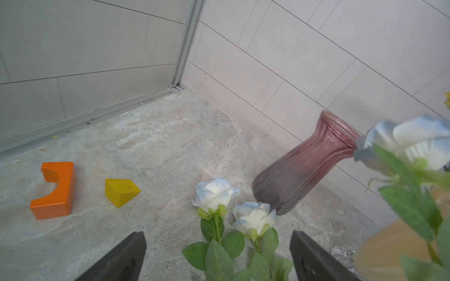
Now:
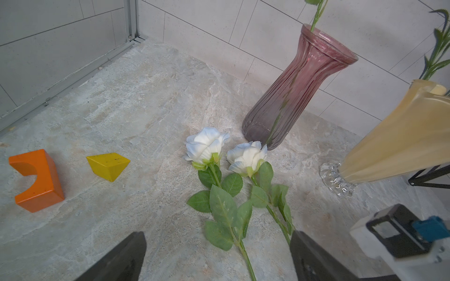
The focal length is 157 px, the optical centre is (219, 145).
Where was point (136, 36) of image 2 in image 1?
[177, 85]
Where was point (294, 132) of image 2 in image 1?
[305, 202]
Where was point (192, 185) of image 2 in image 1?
[192, 232]
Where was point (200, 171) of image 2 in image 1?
[203, 220]
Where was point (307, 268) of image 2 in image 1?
on the gripper
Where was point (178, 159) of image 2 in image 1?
[184, 201]
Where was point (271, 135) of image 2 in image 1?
[281, 199]
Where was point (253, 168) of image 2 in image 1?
[258, 232]
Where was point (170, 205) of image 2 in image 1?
[165, 250]
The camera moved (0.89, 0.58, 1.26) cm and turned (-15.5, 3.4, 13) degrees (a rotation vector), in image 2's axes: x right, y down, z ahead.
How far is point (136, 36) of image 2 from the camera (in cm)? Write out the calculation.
In image 1: (177, 85)
Lens distortion: small, but non-square pixels can throw off triangulation
Depth by eye ≈ 49.8 cm
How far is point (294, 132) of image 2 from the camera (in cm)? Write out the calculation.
In image 1: (305, 202)
Lens distortion: small
With the camera's turn undone = (305, 202) rotated by (15.5, -3.4, -13) degrees = (295, 139)
Parallax in y = 139 − 132 = 7 px, too small to triangulate
Depth by eye ≈ 45.5 cm
